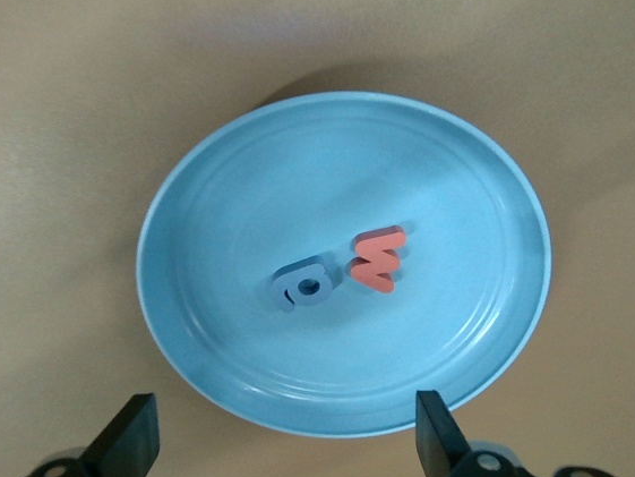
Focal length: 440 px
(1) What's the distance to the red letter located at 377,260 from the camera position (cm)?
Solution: 21.9 centimeters
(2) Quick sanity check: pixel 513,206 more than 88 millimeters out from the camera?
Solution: yes
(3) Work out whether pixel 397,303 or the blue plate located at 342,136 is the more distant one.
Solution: pixel 397,303
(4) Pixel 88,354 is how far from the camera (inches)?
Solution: 10.3 inches
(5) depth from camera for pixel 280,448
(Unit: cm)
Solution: 29.9 centimeters
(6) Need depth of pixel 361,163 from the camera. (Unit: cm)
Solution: 20.2 centimeters
